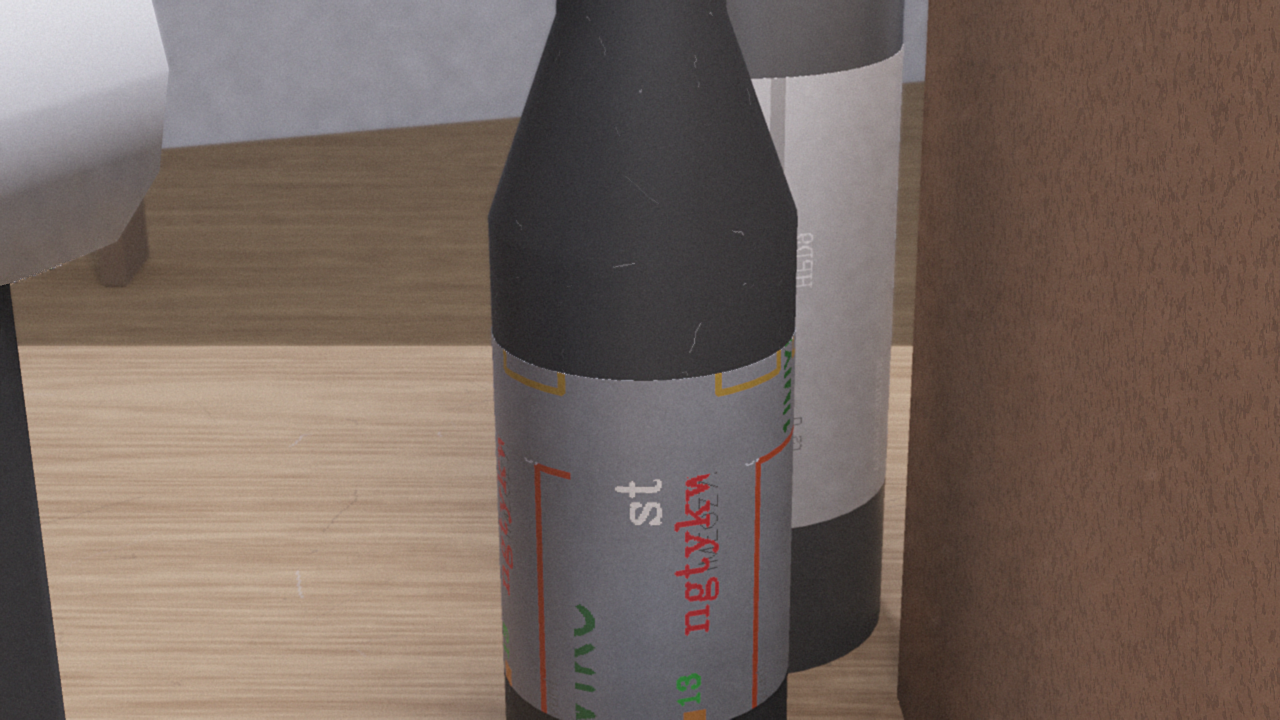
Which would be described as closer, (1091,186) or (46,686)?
(46,686)

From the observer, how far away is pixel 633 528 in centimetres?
38.1

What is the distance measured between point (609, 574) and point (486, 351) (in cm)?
32.5

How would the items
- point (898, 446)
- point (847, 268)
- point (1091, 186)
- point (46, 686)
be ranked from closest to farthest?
point (46, 686) → point (1091, 186) → point (847, 268) → point (898, 446)

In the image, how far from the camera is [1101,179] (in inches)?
11.53

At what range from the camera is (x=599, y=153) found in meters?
0.36

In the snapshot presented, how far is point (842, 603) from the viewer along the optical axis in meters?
0.50

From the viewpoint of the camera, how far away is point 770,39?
0.44 metres

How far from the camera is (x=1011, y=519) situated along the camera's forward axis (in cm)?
35.7

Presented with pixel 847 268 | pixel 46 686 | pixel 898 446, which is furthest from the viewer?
pixel 898 446

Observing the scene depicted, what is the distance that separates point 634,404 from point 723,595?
0.149 ft

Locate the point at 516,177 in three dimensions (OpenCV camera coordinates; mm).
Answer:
(-23, -34, 375)

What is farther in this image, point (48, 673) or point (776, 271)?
point (776, 271)

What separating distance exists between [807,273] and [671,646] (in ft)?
0.35

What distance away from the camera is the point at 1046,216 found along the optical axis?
326 millimetres

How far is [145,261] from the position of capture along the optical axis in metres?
3.24

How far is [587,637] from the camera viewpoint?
392 millimetres

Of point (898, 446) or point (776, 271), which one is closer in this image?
point (776, 271)

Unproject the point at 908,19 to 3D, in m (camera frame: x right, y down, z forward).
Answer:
(0.573, -0.726, 4.298)

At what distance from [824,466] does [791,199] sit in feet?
0.37

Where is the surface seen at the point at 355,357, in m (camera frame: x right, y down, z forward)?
(-0.099, -0.001, 0.699)

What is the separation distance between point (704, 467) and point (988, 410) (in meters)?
0.05

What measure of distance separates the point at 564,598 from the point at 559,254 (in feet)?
0.23
